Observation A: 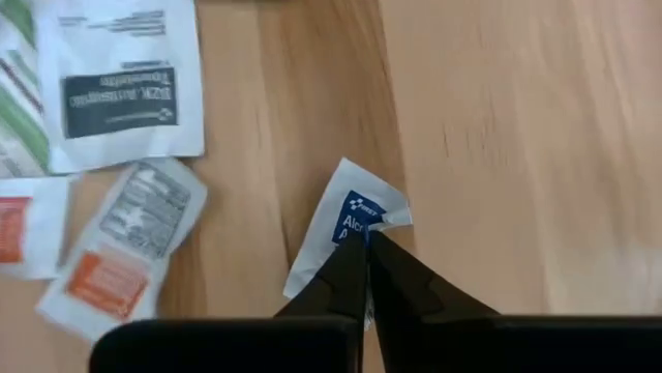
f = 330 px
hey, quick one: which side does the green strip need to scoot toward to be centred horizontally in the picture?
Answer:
Right
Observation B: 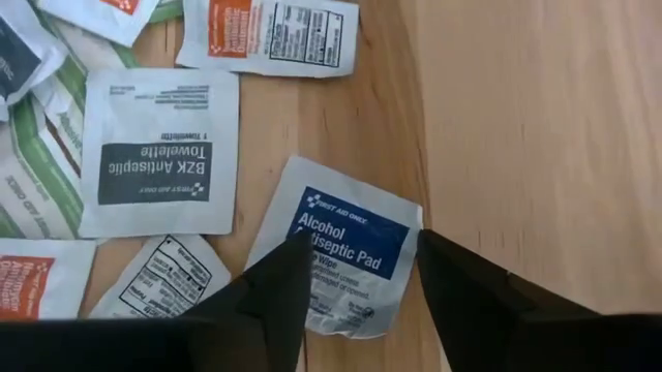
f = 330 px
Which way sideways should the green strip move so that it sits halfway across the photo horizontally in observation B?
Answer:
Right
